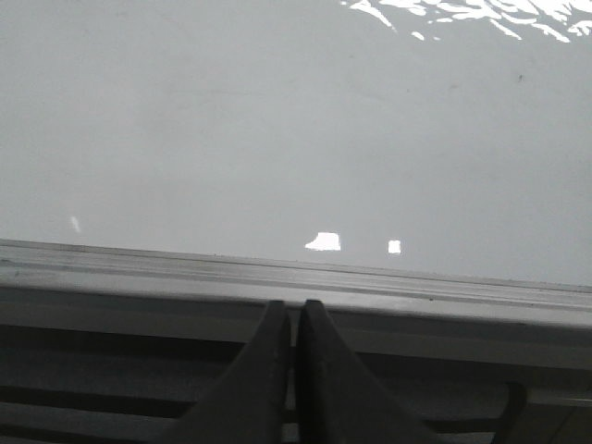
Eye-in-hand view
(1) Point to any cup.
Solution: No cup visible
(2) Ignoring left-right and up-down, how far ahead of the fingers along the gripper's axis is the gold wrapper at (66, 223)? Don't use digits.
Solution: No gold wrapper in this image
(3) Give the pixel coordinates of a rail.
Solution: (296, 277)
